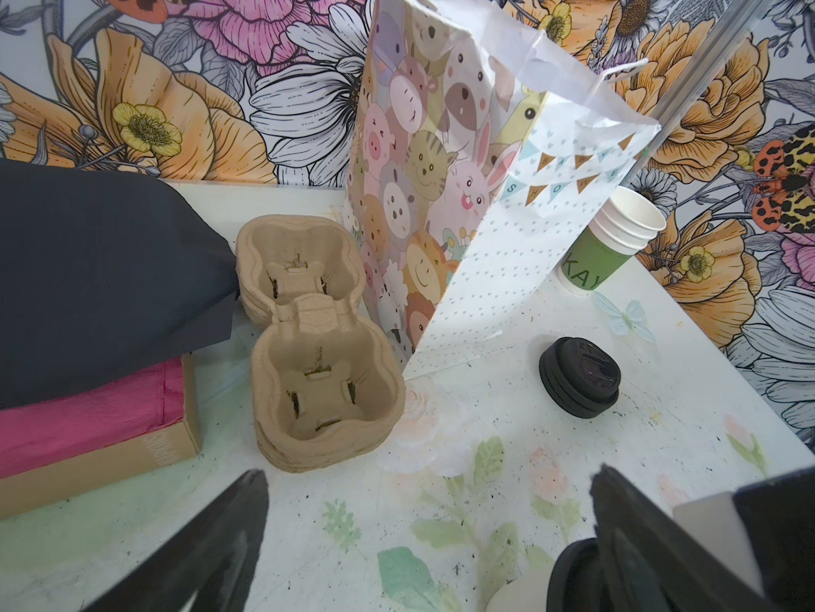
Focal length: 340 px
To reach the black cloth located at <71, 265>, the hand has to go left.
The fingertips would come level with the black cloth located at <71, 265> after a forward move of 19cm.
